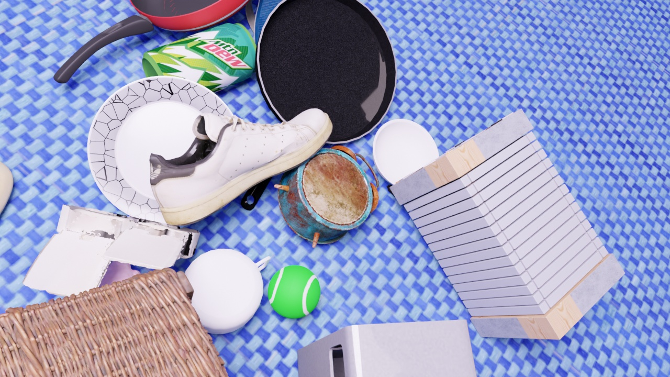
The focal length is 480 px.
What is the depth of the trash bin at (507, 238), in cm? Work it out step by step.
Edges: (452, 147), (568, 331)
Physical size ≈ 29.1 cm
Size in the image = √((568 − 452)² + (331 − 147)²) = 218 px
Depth = focal length × physical size ÷ size in the image = 480 × 29.1 ÷ 218 = 64.1 cm
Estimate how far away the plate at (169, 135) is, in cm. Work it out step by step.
Edges: (199, 84), (116, 207)
Physical size ≈ 19.2 cm
Size in the image = √((199 − 116)² + (207 − 84)²) = 148 px
Depth = focal length × physical size ÷ size in the image = 480 × 19.2 ÷ 148 = 62.3 cm
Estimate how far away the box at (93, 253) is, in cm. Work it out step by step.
Edges: (57, 225), (194, 253)
Physical size ≈ 15.1 cm
Size in the image = √((194 − 57)² + (253 − 225)²) = 140 px
Depth = focal length × physical size ÷ size in the image = 480 × 15.1 ÷ 140 = 51.8 cm
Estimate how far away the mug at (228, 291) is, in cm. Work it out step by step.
Edges: (225, 248), (225, 333)
Physical size ≈ 10.2 cm
Size in the image = 333 − 248 = 85 px
Depth = focal length × physical size ÷ size in the image = 480 × 10.2 ÷ 85 = 57.6 cm
